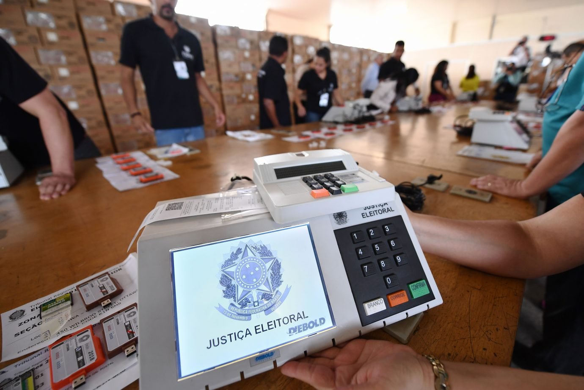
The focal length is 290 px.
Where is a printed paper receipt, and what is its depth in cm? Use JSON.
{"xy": [201, 207], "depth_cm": 39.6}
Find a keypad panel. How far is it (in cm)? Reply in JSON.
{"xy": [382, 268], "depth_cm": 38.4}
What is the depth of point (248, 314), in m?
0.339
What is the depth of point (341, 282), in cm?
36.9
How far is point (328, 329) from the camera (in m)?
0.353
